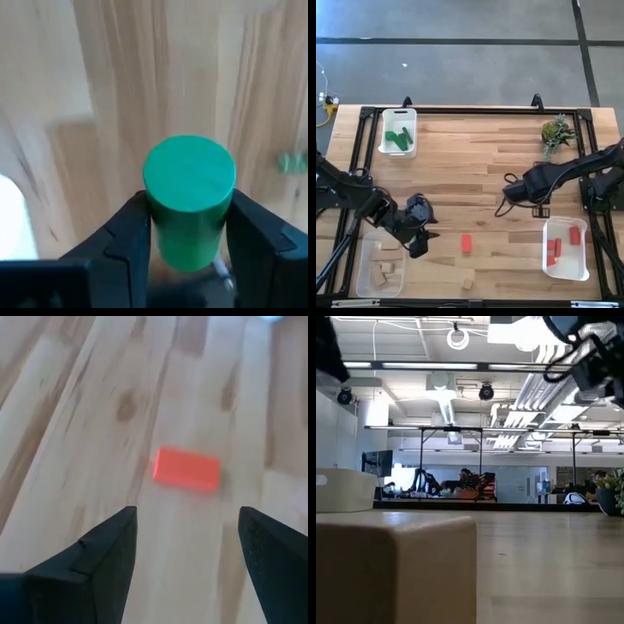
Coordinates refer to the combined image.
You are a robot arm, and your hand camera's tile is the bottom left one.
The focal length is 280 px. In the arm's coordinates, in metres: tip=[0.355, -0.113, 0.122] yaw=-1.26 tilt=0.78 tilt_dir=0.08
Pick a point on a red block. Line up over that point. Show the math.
Red block: at (186, 469)
Going straight down, the gripper lands at: (143, 558)
Gap right in the picture ≈ 0.035 m
Gap up in the picture ≈ 0.078 m
Picture right, in the arm's axes = (cos(yaw), sin(yaw)) = (cos(-1.26), sin(-1.26)) = (0.306, -0.952)
Picture up, in the arm's axes = (-sin(yaw), cos(yaw)) = (0.952, 0.306)
Move = gap right × picture right + gap up × picture up = 0.035 × (0.306, -0.952) + 0.078 × (0.952, 0.306) = (0.085, -0.009) m
New position = tip + move = (0.355, -0.113) + (0.085, -0.009) = (0.440, -0.122) m
Length of the move = √(0.085² + (-0.009)²) = 0.085 m
Lined up before moving (within 0.02 m)? 0.085 ≥ 0.02, so no
